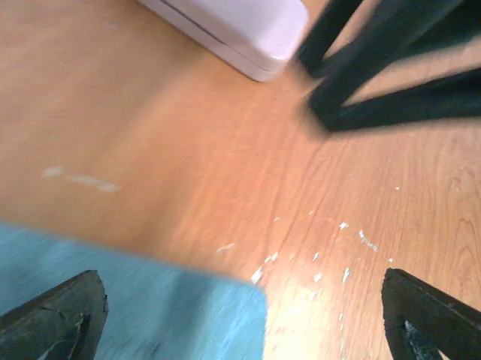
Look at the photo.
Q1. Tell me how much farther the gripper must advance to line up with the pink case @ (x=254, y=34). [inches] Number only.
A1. 5.8

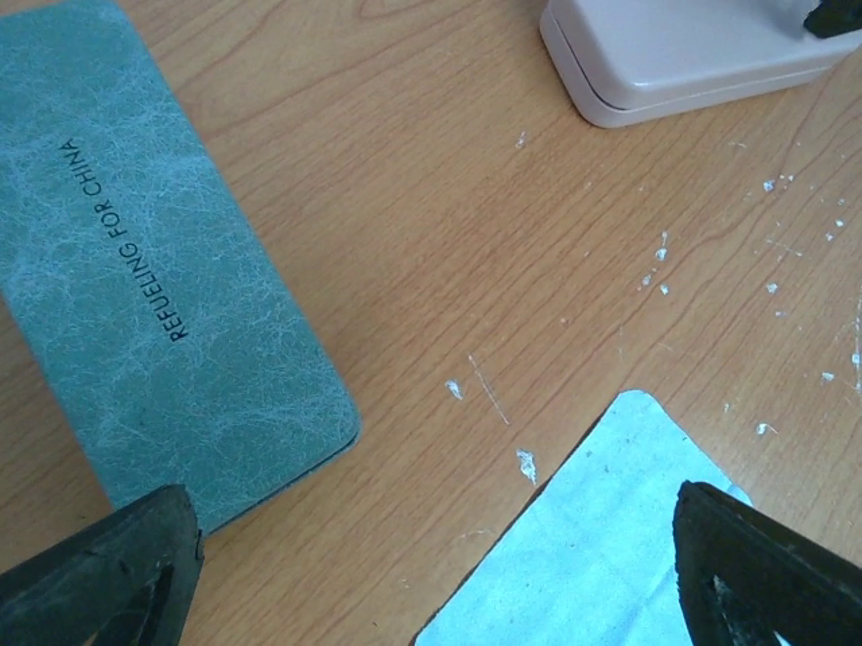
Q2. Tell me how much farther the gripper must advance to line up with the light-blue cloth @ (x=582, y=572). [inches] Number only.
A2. 2.4

